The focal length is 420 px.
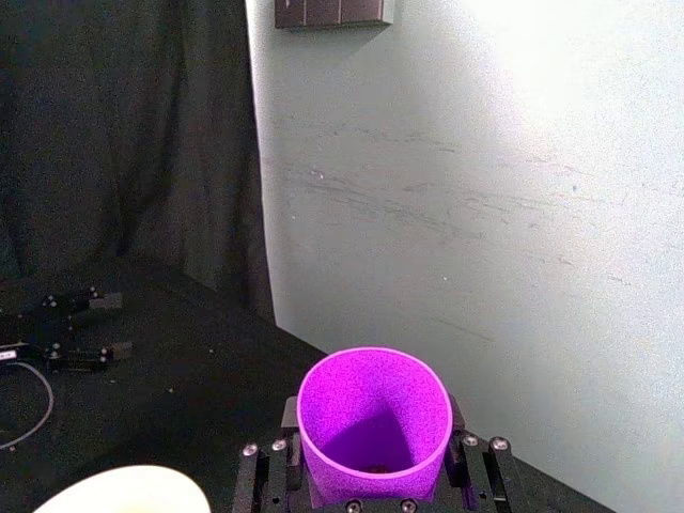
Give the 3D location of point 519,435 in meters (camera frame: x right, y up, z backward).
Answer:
(0.333, -0.332, -0.778)

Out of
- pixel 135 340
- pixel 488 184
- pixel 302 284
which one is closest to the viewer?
pixel 135 340

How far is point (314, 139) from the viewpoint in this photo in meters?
0.909

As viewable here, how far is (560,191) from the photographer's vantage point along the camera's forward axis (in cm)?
62.6

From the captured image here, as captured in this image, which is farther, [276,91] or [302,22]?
[276,91]

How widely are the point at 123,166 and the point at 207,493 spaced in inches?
27.24

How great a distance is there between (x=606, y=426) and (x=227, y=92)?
0.953m

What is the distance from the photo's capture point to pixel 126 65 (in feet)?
2.627

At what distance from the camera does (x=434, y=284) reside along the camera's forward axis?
2.651 feet

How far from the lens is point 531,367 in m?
0.727

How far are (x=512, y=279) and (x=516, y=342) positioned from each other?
0.378 ft

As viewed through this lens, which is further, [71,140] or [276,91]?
[276,91]

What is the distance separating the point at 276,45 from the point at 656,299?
848 millimetres

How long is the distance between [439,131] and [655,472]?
25.16 inches

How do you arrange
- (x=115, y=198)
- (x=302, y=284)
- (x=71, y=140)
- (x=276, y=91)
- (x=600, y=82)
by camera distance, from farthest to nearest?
(x=302, y=284) → (x=276, y=91) → (x=115, y=198) → (x=71, y=140) → (x=600, y=82)

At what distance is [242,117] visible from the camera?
911 mm

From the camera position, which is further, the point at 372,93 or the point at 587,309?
the point at 372,93

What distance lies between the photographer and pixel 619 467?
0.678 metres

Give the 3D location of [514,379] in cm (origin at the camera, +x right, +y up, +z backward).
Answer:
(31.2, -22.1, -75.4)

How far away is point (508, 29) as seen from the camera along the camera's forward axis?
24.20 inches

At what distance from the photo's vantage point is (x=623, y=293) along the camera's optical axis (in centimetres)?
60.8

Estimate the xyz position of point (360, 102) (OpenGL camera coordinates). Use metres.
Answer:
(0.037, 0.300, -0.810)

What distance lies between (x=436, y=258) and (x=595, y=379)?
324mm
